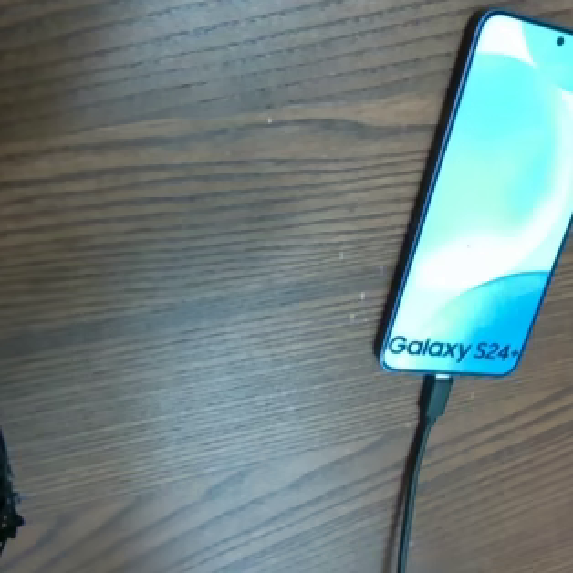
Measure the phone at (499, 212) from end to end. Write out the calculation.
Actual size ≈ 15.5 cm
Endpoints: (453, 373), (554, 26)
Size in pixels = √((554 - 453)² + (373 - 26)²) = 361 px
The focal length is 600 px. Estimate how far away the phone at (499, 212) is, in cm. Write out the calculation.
Depth = focal length × actual size / size in pixels = 600 × 15.5 / 361 = 25.8 cm
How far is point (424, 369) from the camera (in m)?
0.27
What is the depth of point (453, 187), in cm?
24.5
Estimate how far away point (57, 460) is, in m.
0.25
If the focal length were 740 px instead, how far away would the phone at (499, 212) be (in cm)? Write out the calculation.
Depth = focal length × actual size / size in pixels = 740 × 15.5 / 361 = 31.8 cm
